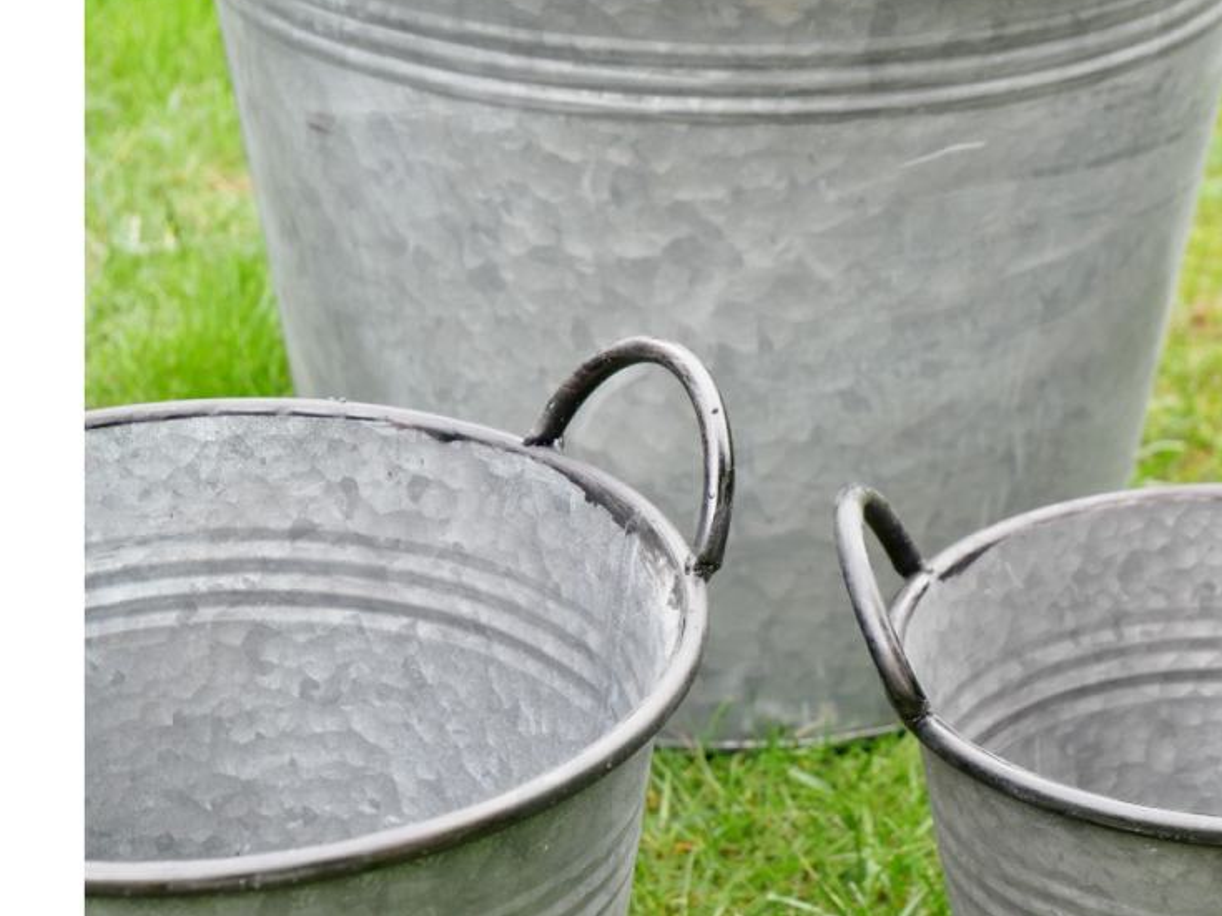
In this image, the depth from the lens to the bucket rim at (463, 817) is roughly 94 cm.
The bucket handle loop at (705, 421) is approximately 8 cm in width.
